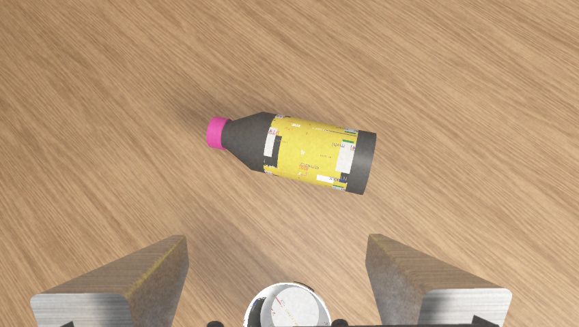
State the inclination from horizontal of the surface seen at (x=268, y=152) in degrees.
31 degrees
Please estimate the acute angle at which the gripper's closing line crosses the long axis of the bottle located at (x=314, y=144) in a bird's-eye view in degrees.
15 degrees
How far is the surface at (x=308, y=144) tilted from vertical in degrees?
88 degrees
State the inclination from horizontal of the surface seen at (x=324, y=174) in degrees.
51 degrees
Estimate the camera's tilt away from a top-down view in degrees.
16 degrees
